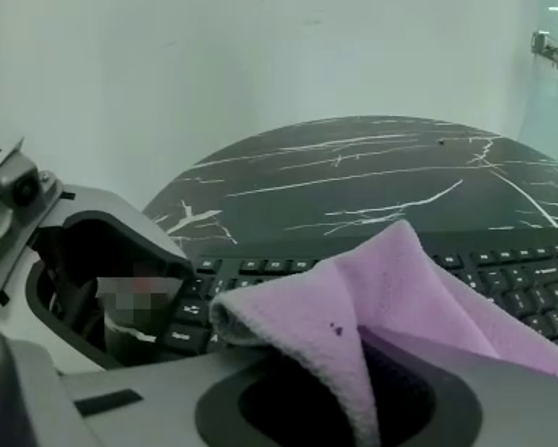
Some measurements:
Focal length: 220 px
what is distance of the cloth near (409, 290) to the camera Close to 3.8 in.
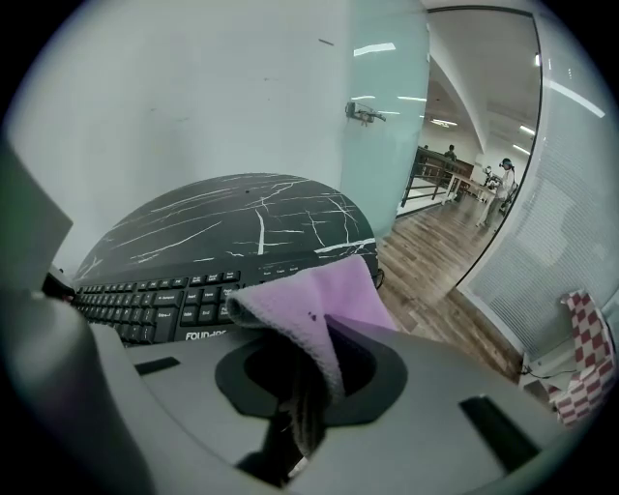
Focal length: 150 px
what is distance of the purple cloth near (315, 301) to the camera Close to 3.9 in.
